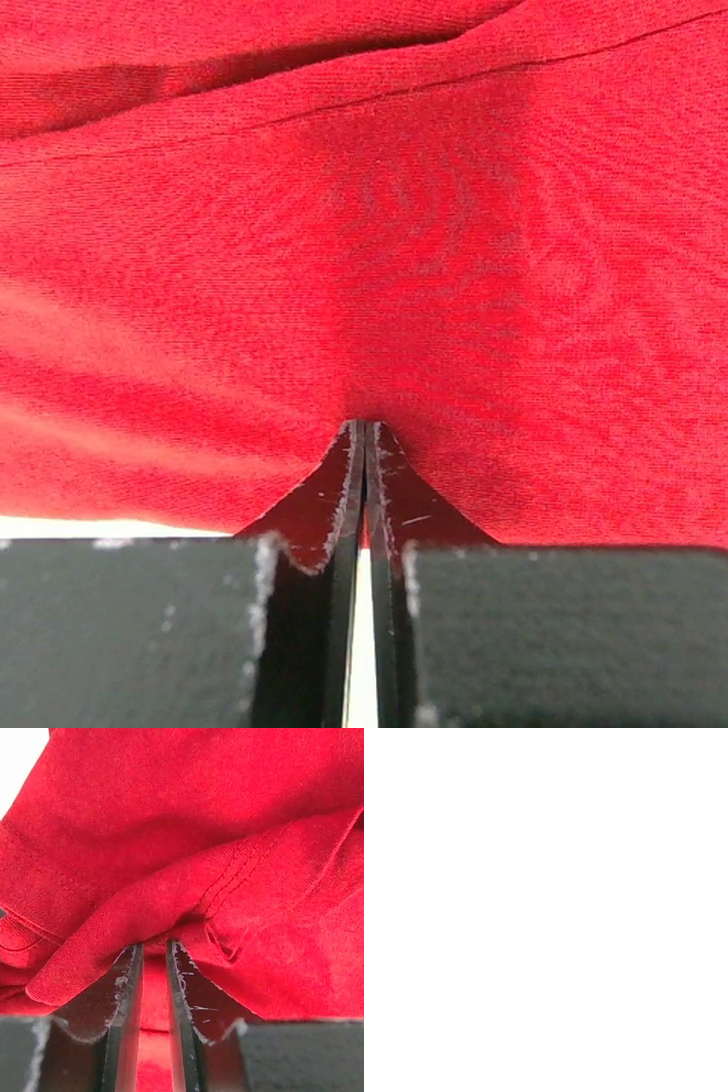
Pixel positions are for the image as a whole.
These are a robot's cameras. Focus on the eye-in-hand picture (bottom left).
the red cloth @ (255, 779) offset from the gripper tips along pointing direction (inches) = 1.1
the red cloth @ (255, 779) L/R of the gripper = right
